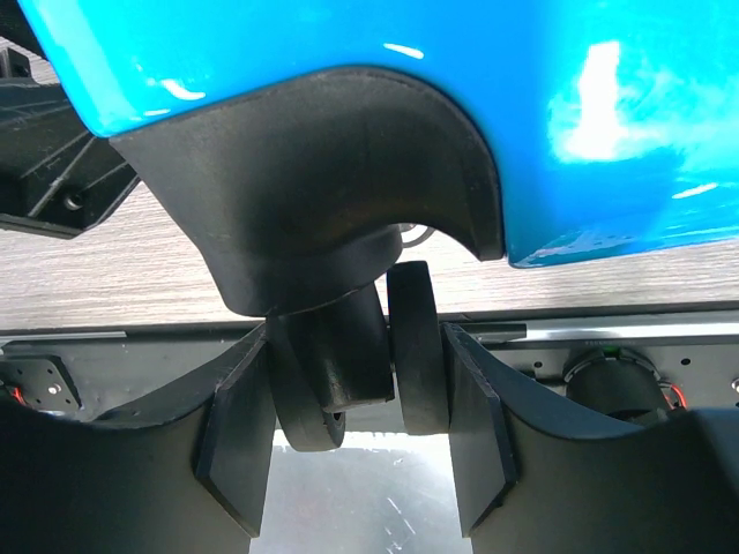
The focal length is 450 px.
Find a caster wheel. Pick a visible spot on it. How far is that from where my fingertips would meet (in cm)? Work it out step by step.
Where the fingertips would meet: pixel (362, 331), depth ~ 14.9 cm
Caster wheel: pixel (411, 346), depth ~ 11.6 cm
Ahead = object depth - fingertip depth = 11.6 - 14.9 = -3.3 cm
Right of the fingertips ~ 1.3 cm
Down from the fingertips ~ 0.0 cm
Total distance = sqrt(ahead**2 + right**2 + down**2) = sqrt((-3.3)**2 + 1.3**2 + 0.0**2) = 3.5 cm
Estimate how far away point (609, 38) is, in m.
0.06
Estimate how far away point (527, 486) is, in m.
0.07
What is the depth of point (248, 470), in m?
0.10
